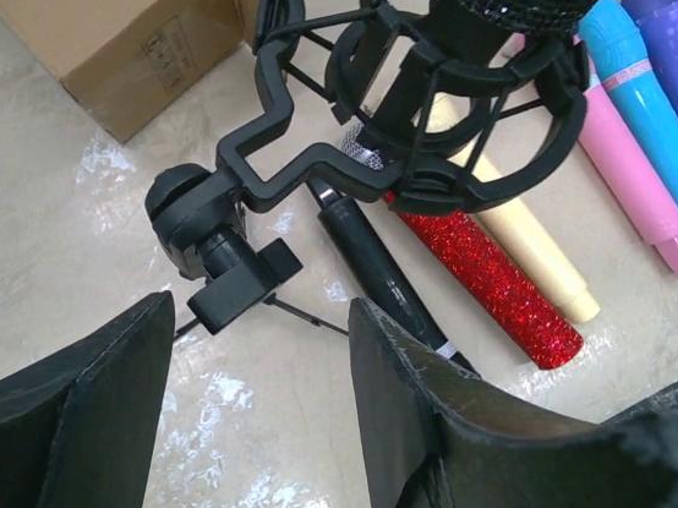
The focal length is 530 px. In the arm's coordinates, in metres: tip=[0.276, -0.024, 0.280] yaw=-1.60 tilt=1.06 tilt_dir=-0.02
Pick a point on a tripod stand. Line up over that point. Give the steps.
Tripod stand: at (196, 205)
Where the gripper would land: (260, 306)
Gap right in the picture ≈ -0.012 m
Gap up in the picture ≈ 0.018 m
Picture right, in the arm's axes = (cos(yaw), sin(yaw)) = (cos(-1.60), sin(-1.60)) = (-0.029, -1.000)
Picture up, in the arm's axes = (-sin(yaw), cos(yaw)) = (1.000, -0.029)
Move = gap right × picture right + gap up × picture up = -0.012 × (-0.029, -1.000) + 0.018 × (1.000, -0.029) = (0.018, 0.011) m
Target = tip + move = (0.276, -0.024) + (0.018, 0.011) = (0.294, -0.013) m
Length of the move = √(0.018² + 0.011²) = 0.021 m
Lined up before the move (within 0.02 m)? 0.021 ≥ 0.02, so no
